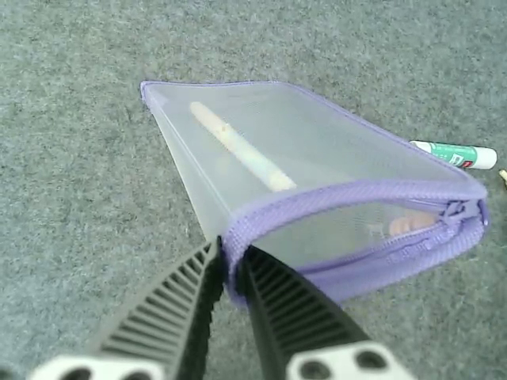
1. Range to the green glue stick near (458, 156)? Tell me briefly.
Around 0.319 metres.
